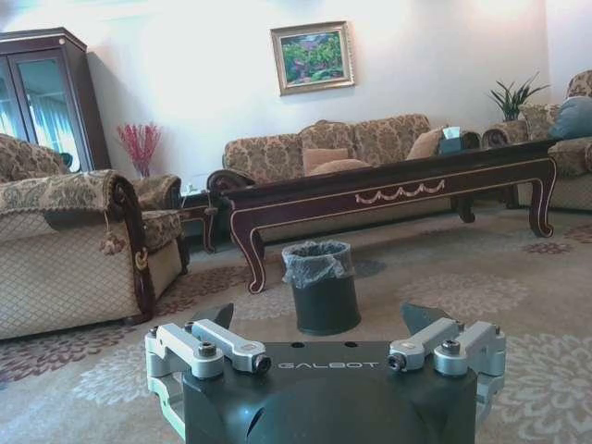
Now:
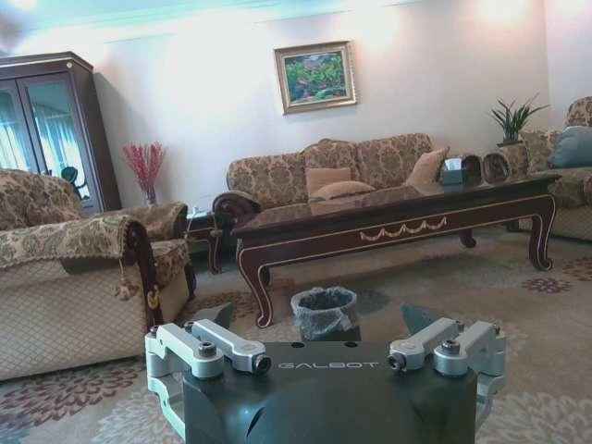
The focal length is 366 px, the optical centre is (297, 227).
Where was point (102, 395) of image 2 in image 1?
[86, 353]
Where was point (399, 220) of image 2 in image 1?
[395, 183]
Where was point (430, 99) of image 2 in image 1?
[428, 81]
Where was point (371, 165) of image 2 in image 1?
[368, 145]
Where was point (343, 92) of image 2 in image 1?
[340, 74]
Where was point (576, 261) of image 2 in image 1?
[577, 228]
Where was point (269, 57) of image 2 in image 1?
[266, 38]
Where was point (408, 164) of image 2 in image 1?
[406, 144]
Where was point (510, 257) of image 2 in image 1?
[509, 228]
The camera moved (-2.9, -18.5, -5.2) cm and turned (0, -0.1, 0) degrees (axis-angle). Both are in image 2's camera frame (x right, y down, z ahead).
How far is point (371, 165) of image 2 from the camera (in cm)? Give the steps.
In image 1: (368, 145)
Lens distortion: small
Corrected for the turn = (368, 145) rotated by (0, 0.1, 0) degrees = (369, 145)
Disparity in y = 145 - 165 = -20 px
Pixels from centre = 145 - 227 = -82 px
Depth = (focal length * move down - pixels from centre * move ahead) / disparity = (366 * (-18.5) - (-82) * (-5.2)) / (-20) = (-6771 - 426.4) / (-20) = -7197.4 / (-20) = 359.9 cm
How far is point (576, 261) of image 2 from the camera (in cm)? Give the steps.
In image 1: (577, 228)
Lens distortion: small
Corrected for the turn = (577, 228) rotated by (0, 0.1, 0) degrees = (578, 228)
Disparity in y = 228 - 261 = -33 px
Pixels from centre = 228 - 227 = 1 px
Depth = (focal length * move down - pixels from centre * move ahead) / disparity = (366 * (-18.5) - 1 * (-5.2)) / (-33) = (-6771 - (-5.2)) / (-33) = -6765.8 / (-33) = 205.0 cm
